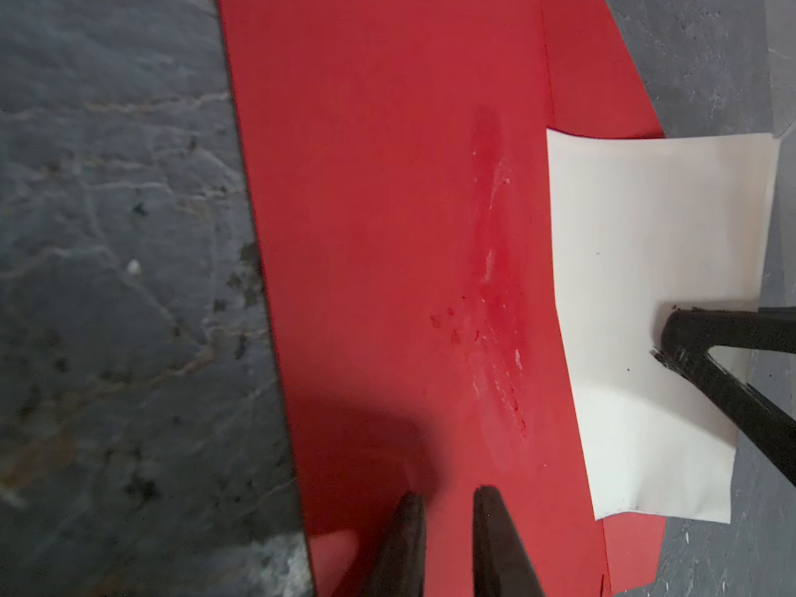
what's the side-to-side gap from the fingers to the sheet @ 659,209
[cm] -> 7.6 cm right
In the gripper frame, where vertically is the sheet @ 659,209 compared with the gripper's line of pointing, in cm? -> 4.2 cm up
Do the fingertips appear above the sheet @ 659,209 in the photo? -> no
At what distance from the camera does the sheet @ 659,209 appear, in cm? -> about 14.8 cm
